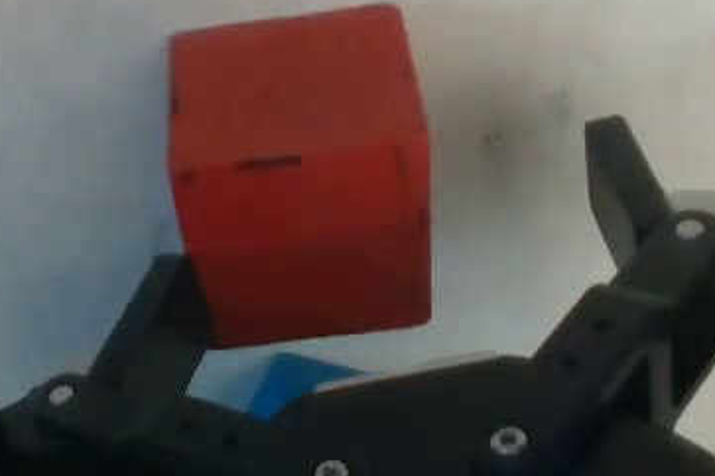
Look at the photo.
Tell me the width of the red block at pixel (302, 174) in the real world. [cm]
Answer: 4.6 cm
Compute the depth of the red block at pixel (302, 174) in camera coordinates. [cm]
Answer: 21.3 cm
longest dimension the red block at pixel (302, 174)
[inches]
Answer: 2.7 in
